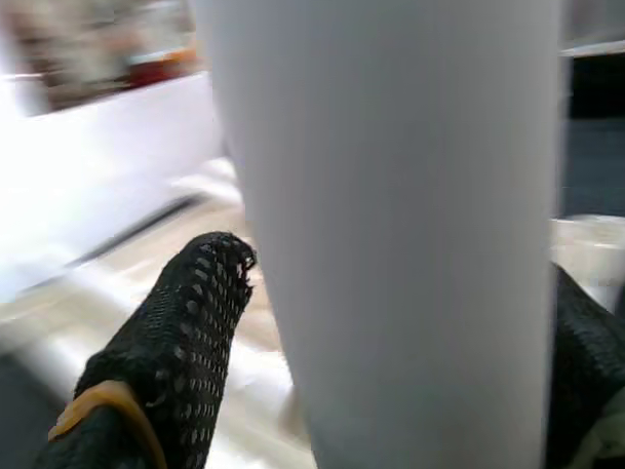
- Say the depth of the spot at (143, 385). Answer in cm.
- The spot at (143, 385) sits about 5.4 cm away.
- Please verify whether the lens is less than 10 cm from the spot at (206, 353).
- yes
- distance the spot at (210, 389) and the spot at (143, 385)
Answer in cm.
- Roughly 1.1 cm.
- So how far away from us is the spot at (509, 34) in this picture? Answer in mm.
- Roughly 36 mm.
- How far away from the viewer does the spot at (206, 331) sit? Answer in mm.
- 64 mm, roughly.
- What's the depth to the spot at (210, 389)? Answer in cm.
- The camera is 6.2 cm from the spot at (210, 389).
